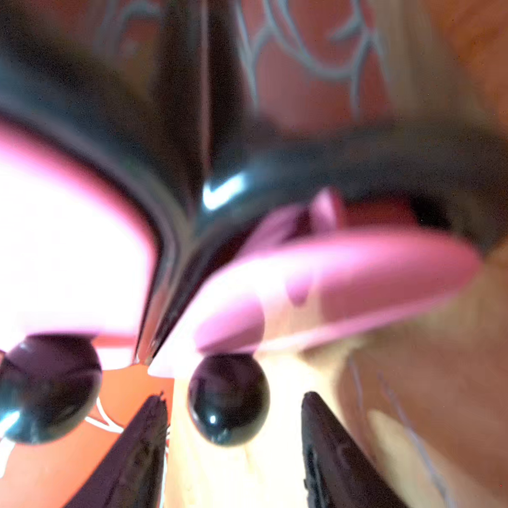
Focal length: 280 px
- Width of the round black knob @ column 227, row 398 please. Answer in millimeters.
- approx. 25 millimeters
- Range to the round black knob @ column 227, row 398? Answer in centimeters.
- approx. 8.0 centimeters
